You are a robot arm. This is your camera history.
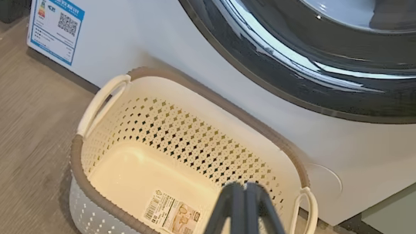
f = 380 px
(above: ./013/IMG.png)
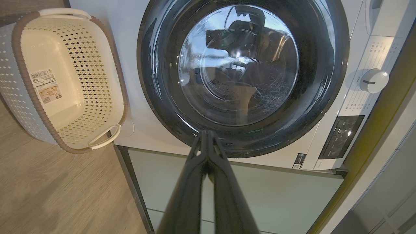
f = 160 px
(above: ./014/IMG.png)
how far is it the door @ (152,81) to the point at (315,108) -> roughly 40.9 cm
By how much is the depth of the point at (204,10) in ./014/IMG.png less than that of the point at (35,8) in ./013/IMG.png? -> 19.3 cm
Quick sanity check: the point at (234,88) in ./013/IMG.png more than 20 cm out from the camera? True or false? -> true
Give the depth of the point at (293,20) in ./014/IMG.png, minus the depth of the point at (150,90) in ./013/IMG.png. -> -20.7 cm
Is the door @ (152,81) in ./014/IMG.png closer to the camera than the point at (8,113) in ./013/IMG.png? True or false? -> true
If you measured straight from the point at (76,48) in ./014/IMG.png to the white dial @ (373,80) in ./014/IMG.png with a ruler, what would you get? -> roughly 74.1 cm
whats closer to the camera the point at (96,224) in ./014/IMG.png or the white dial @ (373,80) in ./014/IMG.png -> the white dial @ (373,80) in ./014/IMG.png
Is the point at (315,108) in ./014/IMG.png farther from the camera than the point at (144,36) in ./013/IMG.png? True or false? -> false
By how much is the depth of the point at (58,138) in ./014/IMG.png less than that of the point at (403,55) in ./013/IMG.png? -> 7.7 cm
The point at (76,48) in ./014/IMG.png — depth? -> roughly 42.3 cm
